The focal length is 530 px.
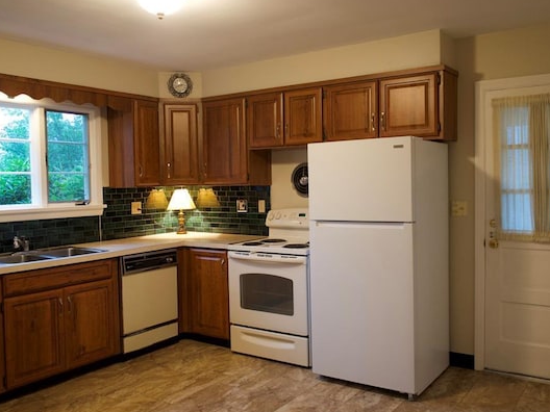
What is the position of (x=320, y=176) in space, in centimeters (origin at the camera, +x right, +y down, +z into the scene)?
(30, -19, 348)

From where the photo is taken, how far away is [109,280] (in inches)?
150

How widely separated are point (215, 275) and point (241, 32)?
186cm

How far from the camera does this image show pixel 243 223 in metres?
4.79

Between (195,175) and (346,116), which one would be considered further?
(195,175)

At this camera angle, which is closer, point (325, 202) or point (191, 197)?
point (325, 202)

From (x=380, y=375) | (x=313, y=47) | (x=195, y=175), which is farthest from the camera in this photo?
(x=195, y=175)

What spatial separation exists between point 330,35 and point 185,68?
1460 mm

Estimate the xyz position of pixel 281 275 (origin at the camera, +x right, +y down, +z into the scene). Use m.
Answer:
(0.05, 0.50, 3.84)

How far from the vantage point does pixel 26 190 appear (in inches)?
158

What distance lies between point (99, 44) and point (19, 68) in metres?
0.56

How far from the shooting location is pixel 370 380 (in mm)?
3356

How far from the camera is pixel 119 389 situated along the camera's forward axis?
3438 mm

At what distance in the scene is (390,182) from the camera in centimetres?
319

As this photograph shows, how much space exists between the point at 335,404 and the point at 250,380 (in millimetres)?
663

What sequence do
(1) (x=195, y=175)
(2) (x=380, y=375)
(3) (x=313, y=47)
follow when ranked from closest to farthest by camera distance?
(2) (x=380, y=375) < (3) (x=313, y=47) < (1) (x=195, y=175)

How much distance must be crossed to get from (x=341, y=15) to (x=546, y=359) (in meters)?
2.58

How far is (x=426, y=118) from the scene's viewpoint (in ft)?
11.5

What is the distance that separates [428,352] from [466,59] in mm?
2003

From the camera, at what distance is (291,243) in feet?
13.6

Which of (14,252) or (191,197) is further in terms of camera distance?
(191,197)

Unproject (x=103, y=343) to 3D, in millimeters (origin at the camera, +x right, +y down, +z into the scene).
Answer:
(-1221, 983, 3780)

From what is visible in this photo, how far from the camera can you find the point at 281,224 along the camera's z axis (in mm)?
4398
